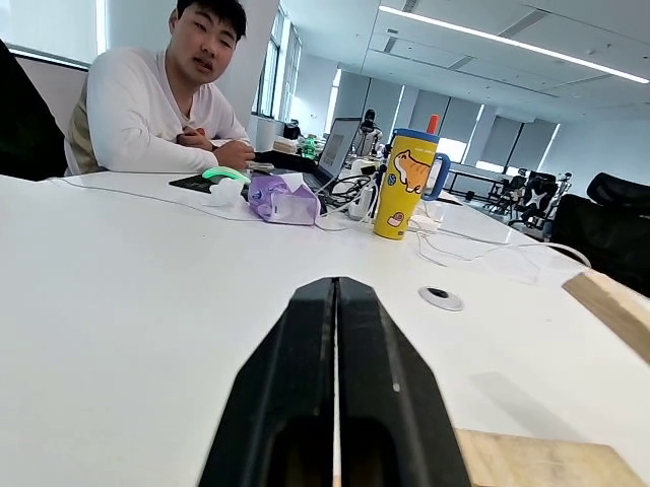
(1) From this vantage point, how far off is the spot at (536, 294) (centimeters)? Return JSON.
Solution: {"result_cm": 50.6}
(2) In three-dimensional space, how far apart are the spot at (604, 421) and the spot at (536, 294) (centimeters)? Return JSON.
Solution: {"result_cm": 29.3}
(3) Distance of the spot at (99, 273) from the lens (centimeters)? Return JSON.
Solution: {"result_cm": 28.6}
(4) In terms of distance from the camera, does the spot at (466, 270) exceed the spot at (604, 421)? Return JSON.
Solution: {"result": true}
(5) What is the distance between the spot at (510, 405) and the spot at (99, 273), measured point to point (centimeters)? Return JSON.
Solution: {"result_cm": 37.2}
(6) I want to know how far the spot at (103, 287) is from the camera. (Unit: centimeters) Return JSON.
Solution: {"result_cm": 26.9}
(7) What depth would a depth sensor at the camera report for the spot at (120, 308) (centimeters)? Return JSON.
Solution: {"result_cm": 24.7}
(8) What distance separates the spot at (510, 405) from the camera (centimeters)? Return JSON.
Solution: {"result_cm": 24.1}
